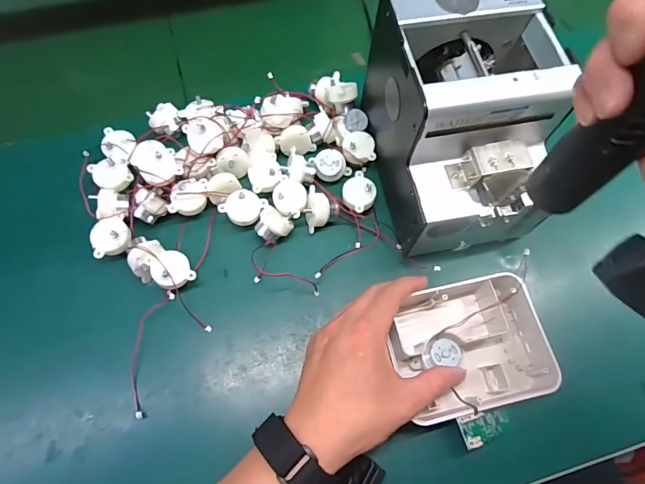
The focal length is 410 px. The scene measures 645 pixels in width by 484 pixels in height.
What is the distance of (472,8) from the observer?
0.318 meters

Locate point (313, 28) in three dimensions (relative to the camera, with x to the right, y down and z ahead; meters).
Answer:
(-0.013, -0.326, 0.623)

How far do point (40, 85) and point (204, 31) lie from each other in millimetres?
225

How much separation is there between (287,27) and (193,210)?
0.374m

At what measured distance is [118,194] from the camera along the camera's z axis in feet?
1.257

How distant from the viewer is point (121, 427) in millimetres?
333

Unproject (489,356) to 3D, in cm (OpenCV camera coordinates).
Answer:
(14.5, 10.0, 35.6)

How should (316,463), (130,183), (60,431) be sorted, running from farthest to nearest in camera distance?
(130,183) → (60,431) → (316,463)

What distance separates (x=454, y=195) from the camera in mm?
333

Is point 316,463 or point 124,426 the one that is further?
point 124,426

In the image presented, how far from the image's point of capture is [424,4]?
1.042 feet

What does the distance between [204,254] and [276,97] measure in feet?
0.566

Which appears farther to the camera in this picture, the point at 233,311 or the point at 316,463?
the point at 233,311

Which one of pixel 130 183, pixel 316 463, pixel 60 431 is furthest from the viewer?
pixel 130 183

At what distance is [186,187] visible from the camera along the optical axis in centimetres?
38.4

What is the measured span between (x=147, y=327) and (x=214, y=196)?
132 millimetres

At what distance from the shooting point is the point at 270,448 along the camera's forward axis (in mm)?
269

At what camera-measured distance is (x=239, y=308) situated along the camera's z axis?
371mm

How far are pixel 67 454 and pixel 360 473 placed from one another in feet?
0.764

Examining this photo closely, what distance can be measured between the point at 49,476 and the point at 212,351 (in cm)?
15.8

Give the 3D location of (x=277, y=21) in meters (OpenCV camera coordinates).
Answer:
(-0.066, -0.328, 0.608)

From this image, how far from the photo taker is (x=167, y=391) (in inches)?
13.48
